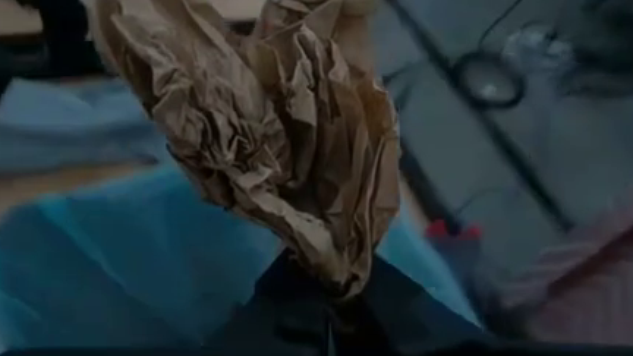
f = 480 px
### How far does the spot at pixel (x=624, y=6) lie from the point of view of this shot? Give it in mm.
2434

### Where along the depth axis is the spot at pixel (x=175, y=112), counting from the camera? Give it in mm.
81

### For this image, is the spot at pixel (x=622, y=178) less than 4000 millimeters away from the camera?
Yes

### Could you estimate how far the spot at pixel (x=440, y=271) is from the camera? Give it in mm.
243

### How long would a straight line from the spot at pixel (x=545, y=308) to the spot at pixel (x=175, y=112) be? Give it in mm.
1287

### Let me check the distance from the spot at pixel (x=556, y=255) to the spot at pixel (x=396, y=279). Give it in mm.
1186

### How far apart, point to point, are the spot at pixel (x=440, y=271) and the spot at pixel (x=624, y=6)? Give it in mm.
2774

